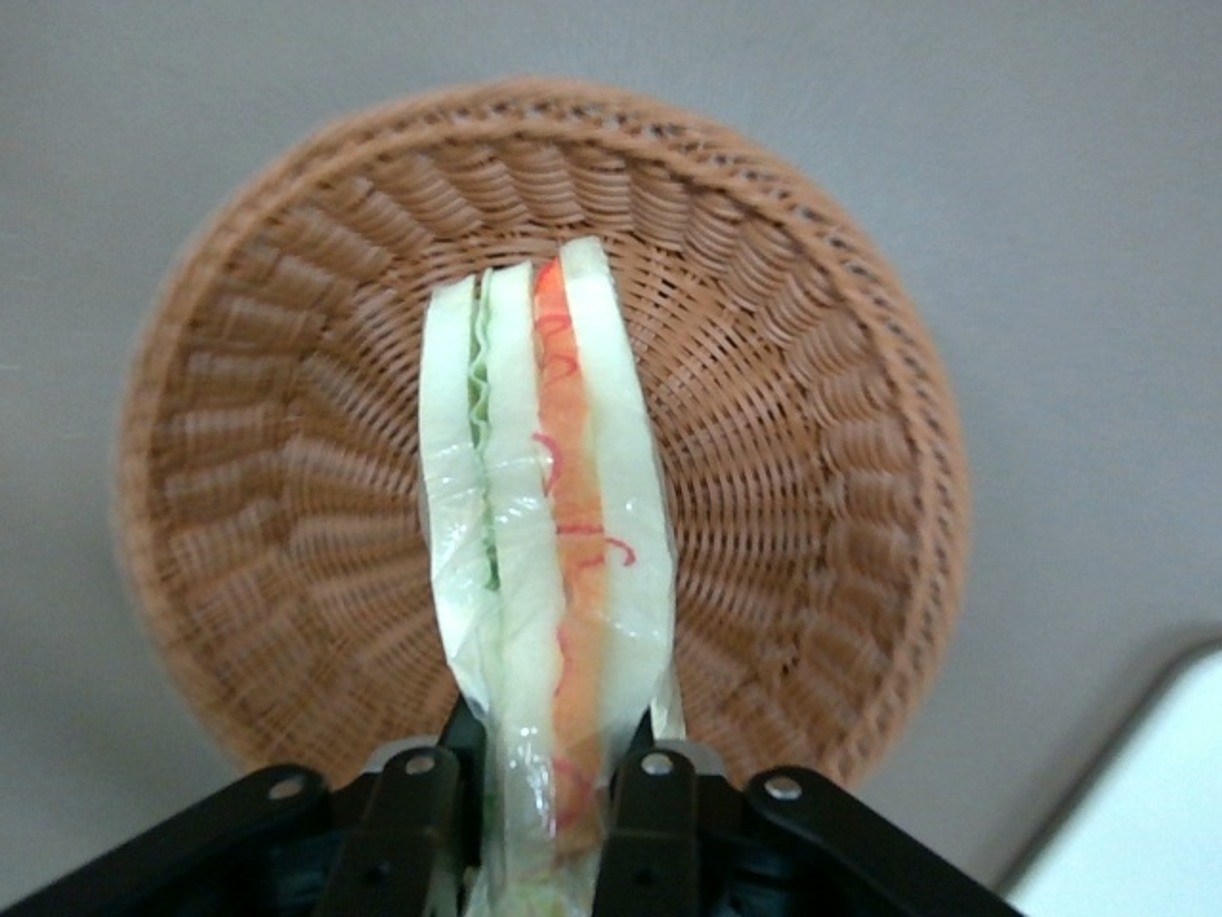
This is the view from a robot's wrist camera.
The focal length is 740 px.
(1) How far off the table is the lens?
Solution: 29.5 cm
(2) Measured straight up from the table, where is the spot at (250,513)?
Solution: 1.9 cm
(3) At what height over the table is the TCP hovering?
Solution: 14.7 cm
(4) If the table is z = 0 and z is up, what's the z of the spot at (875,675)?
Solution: 5.3 cm
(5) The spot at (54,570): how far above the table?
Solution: 0.0 cm
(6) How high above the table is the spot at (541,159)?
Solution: 4.4 cm
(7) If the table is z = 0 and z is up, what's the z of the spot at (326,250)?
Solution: 3.4 cm
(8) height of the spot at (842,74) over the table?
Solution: 0.0 cm
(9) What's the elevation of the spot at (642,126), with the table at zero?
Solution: 5.8 cm
